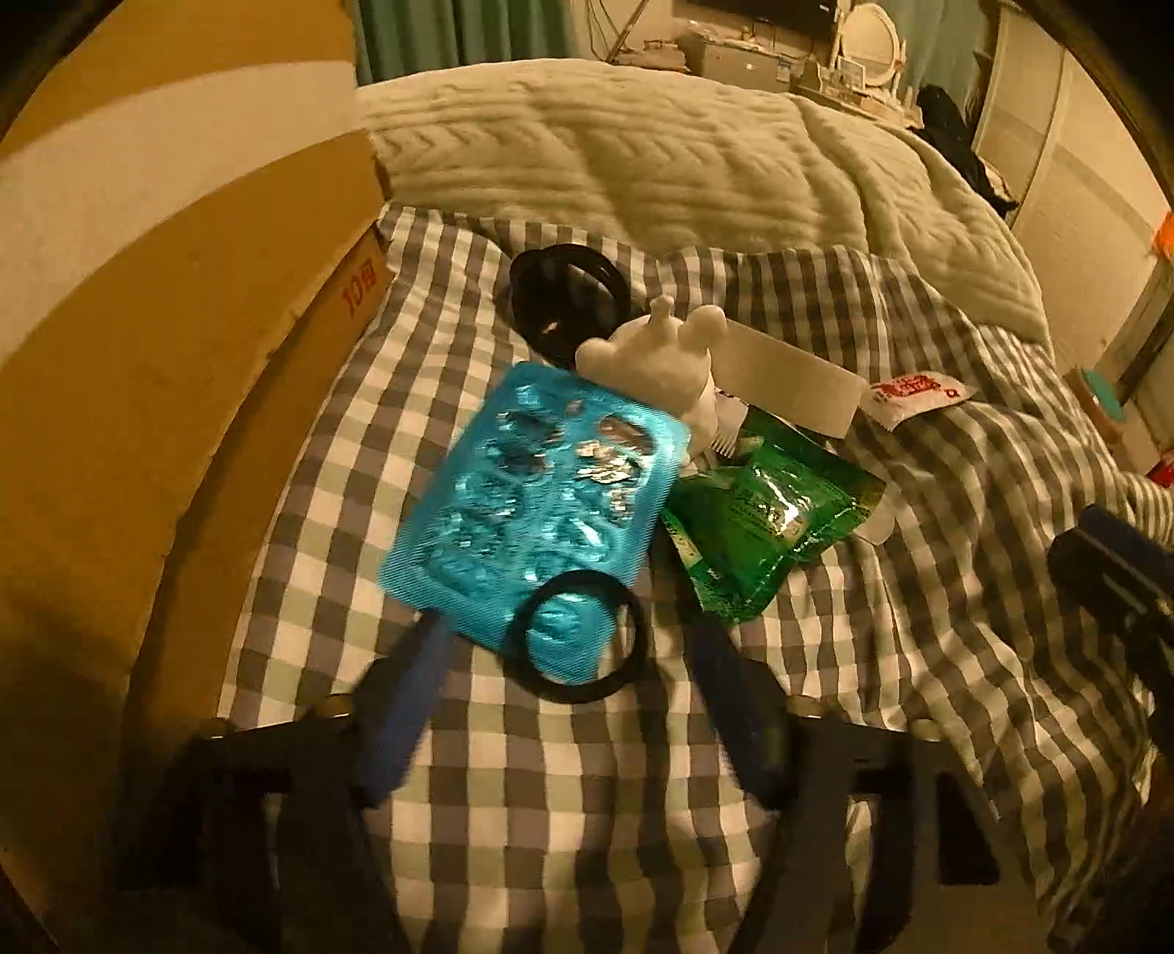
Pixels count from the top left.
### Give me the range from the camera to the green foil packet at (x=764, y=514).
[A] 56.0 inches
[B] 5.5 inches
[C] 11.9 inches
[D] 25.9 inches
[B]

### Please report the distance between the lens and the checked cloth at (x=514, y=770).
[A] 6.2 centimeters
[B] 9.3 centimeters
[B]

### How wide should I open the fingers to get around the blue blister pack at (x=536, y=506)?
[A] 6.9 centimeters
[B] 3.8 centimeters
[A]

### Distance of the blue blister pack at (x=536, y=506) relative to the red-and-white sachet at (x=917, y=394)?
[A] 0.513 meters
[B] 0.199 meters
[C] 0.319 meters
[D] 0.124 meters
[B]

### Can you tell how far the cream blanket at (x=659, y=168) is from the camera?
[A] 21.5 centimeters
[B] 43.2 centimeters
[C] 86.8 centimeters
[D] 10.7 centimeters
[A]

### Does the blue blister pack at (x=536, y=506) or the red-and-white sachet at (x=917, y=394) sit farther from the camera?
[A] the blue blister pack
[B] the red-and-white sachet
[B]

